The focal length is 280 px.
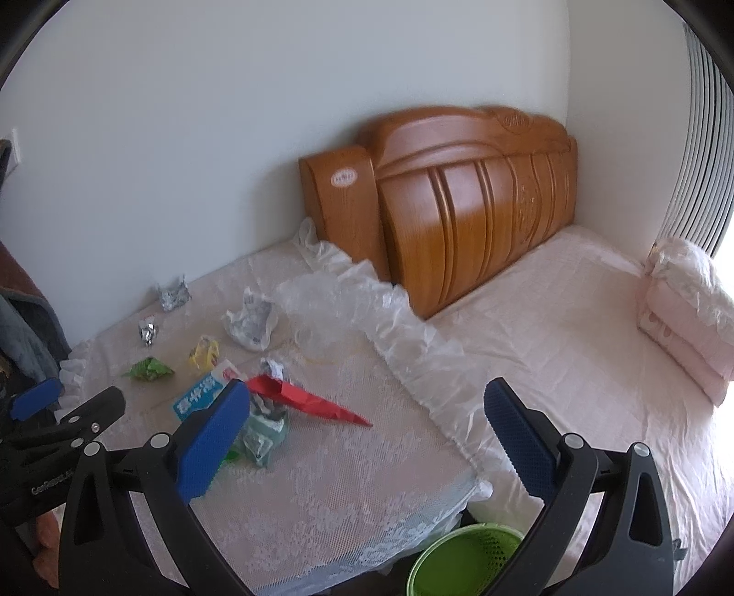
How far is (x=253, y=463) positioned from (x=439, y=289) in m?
0.65

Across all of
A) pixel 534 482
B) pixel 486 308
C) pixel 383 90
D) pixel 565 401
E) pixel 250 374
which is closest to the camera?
pixel 534 482

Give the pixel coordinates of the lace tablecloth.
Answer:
(330,494)

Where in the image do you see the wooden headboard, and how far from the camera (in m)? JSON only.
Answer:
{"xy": [472, 201], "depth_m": 0.714}

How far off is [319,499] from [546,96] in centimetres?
157.3

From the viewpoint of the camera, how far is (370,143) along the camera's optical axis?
0.54 metres

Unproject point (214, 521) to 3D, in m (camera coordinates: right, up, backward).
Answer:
(-0.174, -0.254, -0.214)

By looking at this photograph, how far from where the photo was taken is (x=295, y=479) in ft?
0.87

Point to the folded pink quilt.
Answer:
[688, 321]

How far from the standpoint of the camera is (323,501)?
245mm

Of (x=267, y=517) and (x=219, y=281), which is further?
(x=219, y=281)

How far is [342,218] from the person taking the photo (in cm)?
56.6

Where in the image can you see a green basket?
(458,561)

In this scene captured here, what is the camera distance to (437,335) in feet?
1.30

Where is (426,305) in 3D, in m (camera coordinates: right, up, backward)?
(0.170, -0.011, -0.790)

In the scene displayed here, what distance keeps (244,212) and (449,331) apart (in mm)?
628

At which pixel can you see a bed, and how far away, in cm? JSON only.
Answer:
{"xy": [573, 321], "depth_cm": 78.2}

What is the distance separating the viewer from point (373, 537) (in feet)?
0.70

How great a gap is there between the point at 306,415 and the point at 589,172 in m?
1.74

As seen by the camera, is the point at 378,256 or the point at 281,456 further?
the point at 378,256

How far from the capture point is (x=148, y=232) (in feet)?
1.45

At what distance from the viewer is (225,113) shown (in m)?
0.41
